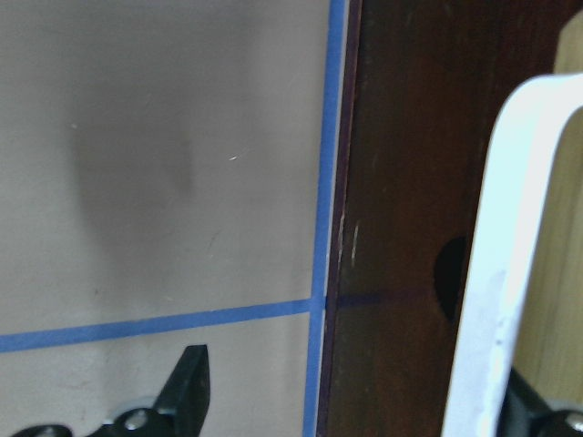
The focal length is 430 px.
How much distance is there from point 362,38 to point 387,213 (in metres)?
0.10

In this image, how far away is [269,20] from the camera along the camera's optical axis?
234mm

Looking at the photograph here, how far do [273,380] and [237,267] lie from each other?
9.4 cm

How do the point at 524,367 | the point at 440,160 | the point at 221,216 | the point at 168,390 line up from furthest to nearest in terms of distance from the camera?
the point at 221,216
the point at 440,160
the point at 524,367
the point at 168,390

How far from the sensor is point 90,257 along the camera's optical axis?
0.760 feet

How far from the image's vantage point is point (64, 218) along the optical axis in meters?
0.22

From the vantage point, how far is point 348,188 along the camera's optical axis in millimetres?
264

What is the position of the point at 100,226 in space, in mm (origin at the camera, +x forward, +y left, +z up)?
(229, 107, -5)

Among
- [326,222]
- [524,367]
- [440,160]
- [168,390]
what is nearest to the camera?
[168,390]

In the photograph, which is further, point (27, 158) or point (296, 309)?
point (296, 309)

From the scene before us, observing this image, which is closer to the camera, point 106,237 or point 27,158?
point 27,158

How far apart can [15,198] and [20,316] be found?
0.07 meters

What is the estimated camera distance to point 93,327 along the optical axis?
243 millimetres

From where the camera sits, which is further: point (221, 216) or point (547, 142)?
point (221, 216)

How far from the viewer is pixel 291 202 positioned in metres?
0.27

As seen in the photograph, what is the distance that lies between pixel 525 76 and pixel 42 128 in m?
0.21

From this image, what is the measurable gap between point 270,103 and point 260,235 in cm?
8.0

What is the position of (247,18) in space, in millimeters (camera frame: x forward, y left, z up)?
(229, 28, 107)

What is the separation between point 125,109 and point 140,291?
103 millimetres

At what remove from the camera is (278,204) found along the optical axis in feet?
0.87

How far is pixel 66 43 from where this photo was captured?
0.659 feet

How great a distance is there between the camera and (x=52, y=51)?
0.20m

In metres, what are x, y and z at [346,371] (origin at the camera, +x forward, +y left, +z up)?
(0.284, -0.032, -0.103)
